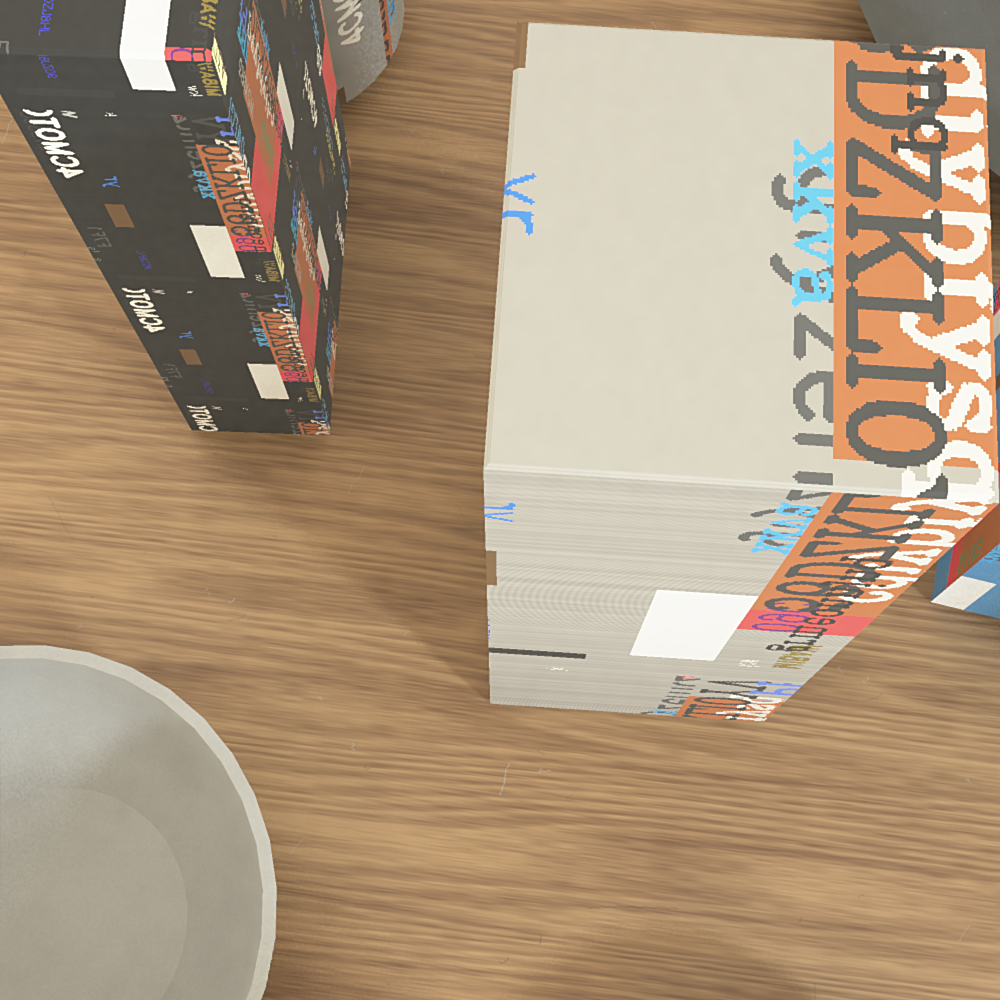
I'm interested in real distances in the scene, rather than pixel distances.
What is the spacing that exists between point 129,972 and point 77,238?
200mm

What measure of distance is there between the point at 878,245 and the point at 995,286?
21.2 cm

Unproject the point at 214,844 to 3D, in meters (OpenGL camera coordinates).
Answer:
(-0.069, -0.083, -0.363)

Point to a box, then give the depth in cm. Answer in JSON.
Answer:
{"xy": [729, 359], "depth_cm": 20.9}

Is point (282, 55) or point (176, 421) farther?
point (176, 421)

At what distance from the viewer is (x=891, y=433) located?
8.11 inches

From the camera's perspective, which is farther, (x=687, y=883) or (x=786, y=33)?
(x=786, y=33)

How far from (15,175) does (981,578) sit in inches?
11.31

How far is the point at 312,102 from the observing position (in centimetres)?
35.3

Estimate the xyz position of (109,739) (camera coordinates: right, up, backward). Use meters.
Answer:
(-0.095, -0.059, -0.369)

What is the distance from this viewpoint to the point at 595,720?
38.7cm

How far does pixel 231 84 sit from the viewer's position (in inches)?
10.11

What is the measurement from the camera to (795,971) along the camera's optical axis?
1.209 feet

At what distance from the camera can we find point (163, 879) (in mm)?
370

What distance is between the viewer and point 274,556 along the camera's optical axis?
1.310ft

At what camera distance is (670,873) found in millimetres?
375

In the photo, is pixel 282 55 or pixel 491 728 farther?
pixel 491 728
